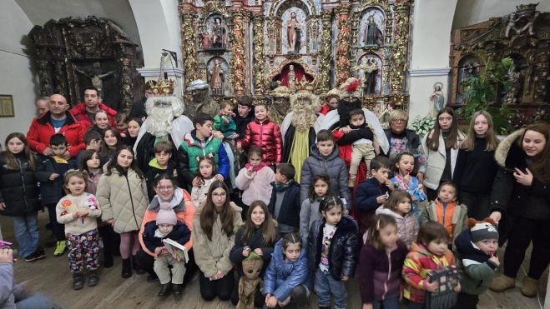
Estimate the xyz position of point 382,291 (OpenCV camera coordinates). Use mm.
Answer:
(790, 1011, 2273)

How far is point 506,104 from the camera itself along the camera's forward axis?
5715 mm

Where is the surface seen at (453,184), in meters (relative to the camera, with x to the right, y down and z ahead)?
(1.56, 0.26, 2.70)

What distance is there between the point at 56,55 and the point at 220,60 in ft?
12.1

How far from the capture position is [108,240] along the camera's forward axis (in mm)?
3451

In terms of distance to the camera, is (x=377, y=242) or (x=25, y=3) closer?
(x=377, y=242)

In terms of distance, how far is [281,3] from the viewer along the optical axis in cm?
750

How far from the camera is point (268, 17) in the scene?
7543 millimetres

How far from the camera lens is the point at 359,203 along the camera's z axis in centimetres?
289

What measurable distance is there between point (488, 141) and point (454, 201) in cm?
69

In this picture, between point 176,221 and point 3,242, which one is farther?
point 176,221

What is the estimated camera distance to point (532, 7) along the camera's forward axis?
17.9 feet

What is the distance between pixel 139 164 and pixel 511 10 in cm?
757

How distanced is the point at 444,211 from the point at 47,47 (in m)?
8.38

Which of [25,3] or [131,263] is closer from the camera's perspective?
[131,263]

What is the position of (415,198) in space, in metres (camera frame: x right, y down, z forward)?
(1.25, 0.39, 2.76)

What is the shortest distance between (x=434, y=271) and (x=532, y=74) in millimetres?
5587

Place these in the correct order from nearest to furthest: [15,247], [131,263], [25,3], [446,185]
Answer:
[446,185], [131,263], [15,247], [25,3]

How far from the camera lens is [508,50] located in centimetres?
593

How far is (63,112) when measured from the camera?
399cm

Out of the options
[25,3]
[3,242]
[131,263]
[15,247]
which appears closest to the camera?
[3,242]

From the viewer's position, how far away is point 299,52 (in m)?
7.66

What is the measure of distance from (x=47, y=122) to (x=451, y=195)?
466 cm
